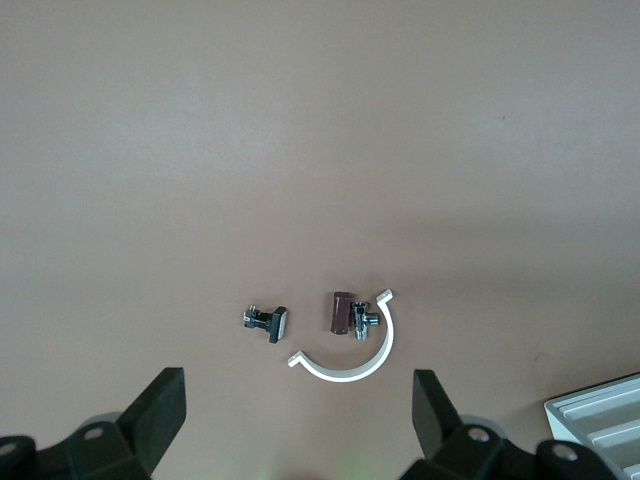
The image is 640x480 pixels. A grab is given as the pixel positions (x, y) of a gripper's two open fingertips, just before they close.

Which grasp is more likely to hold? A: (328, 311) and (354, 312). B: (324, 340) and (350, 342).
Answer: A

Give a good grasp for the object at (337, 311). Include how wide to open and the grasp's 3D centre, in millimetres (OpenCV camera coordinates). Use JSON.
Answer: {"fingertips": [[326, 309], [356, 312]], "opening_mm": 46, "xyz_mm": [29, 105, 610]}

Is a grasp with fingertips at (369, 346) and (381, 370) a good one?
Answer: Yes

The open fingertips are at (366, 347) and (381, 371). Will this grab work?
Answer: Yes

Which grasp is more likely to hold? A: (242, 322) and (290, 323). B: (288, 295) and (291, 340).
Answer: A

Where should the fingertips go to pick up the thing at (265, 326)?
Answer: [[239, 321], [292, 322]]

